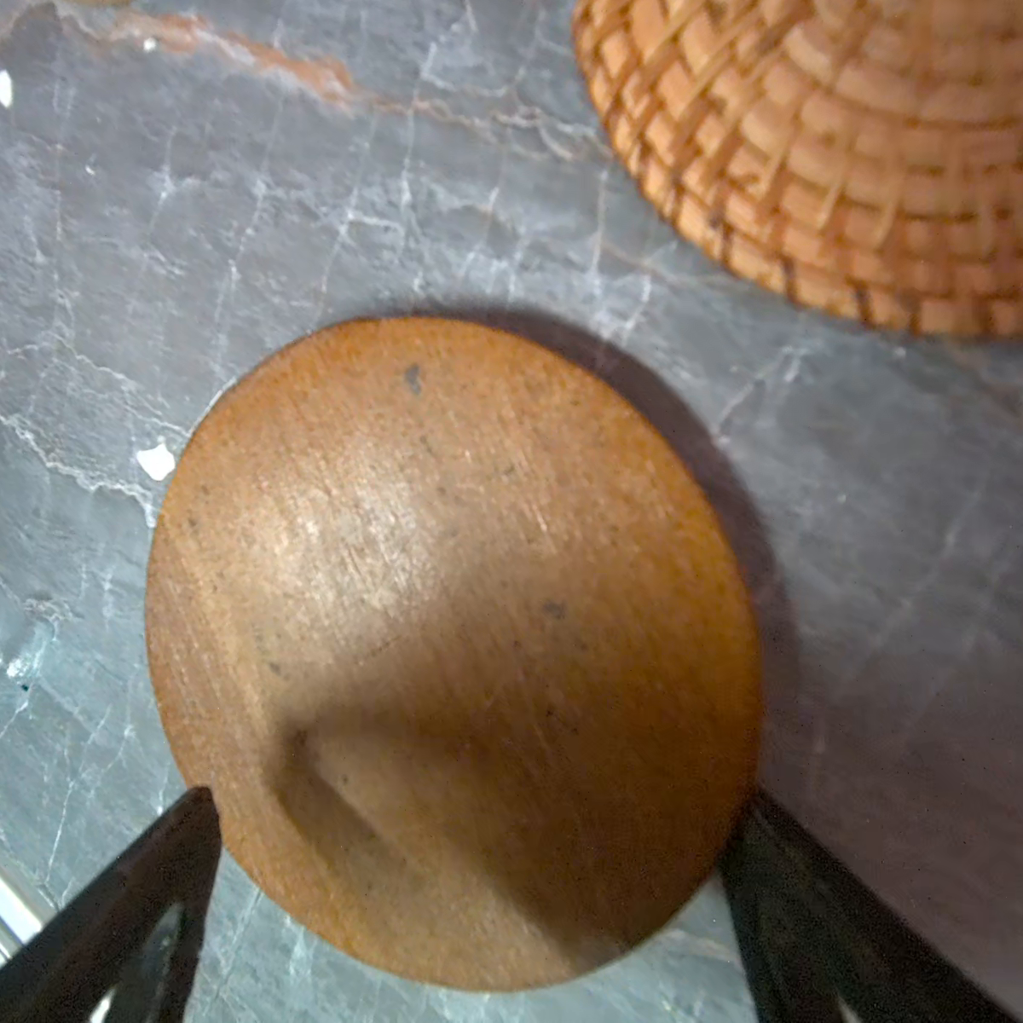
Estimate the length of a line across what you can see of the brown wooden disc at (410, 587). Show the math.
Actual size ≈ 10.7 cm
Edge pixels: (261, 364), (645, 940)
Apparent size = √((645 − 261)² + (940 − 364)²) = 692 px
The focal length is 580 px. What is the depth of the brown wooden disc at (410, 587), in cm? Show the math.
Distance from the camera = focal length × actual size / apparent size = 580 × 10.7 / 692 = 9.0 cm
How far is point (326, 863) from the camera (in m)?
0.105
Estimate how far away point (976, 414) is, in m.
0.080
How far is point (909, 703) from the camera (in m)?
0.087
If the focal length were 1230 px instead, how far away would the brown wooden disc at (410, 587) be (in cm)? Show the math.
Distance from the camera = focal length × actual size / apparent size = 1230 × 10.7 / 692 = 19.0 cm
